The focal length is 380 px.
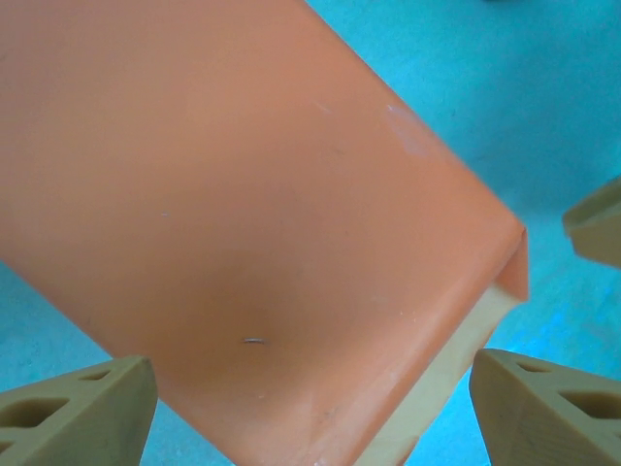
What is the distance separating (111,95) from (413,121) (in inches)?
4.67

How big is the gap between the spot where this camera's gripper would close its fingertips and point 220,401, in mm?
50

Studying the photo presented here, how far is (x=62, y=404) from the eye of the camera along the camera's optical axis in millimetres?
71

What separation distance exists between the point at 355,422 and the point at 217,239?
83mm

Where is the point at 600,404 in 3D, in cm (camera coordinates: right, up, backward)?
(5.5, -3.3, -7.1)

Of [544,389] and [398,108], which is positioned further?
[398,108]

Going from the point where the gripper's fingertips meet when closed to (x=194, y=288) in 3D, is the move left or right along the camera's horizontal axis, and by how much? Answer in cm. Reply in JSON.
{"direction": "left", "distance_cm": 3.9}

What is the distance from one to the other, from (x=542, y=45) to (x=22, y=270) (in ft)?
1.142

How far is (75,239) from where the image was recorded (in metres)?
0.123

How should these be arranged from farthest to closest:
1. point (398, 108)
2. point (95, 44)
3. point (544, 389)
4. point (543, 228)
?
point (543, 228) > point (398, 108) > point (95, 44) > point (544, 389)

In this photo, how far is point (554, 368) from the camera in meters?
0.078

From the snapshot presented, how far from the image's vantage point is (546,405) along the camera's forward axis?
6.5 cm

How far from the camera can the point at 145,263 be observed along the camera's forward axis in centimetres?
12.7

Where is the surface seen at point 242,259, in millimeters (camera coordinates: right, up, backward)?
(-23, -10, -135)

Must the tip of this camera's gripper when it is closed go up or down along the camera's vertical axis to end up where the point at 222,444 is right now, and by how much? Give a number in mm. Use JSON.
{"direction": "down", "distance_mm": 37}

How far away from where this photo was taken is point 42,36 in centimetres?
13.0

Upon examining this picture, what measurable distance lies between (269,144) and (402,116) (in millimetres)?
59

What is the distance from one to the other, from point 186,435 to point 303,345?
0.325ft

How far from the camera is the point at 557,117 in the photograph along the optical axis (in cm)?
27.4

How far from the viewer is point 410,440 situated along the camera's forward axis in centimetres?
21.1

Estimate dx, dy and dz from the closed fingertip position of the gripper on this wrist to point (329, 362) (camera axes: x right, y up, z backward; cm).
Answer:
(0.8, -1.4, -4.4)

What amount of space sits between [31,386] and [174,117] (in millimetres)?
94

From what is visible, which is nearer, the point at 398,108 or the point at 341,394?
the point at 341,394

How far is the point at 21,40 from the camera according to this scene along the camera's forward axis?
0.129m

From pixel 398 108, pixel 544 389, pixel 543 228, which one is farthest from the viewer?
pixel 543 228

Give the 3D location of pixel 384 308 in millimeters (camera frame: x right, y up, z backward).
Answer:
(30, -30, -146)

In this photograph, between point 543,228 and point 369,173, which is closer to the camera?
point 369,173
